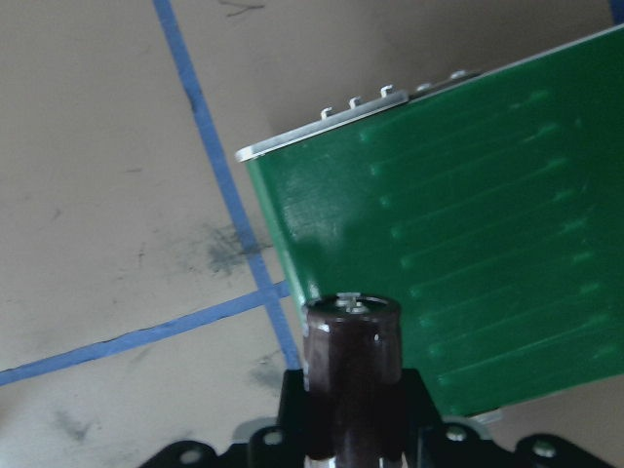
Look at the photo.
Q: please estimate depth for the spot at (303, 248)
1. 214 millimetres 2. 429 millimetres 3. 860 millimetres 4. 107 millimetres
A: 1. 214 millimetres
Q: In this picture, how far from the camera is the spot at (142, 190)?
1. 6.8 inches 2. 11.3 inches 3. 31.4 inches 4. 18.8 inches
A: 2. 11.3 inches
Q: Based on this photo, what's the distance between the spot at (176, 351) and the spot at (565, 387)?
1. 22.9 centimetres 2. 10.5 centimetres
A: 1. 22.9 centimetres
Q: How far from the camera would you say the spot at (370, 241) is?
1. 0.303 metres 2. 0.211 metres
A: 2. 0.211 metres
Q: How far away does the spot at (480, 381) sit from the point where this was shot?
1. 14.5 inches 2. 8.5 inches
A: 2. 8.5 inches
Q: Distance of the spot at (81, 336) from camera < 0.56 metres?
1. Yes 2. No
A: 1. Yes
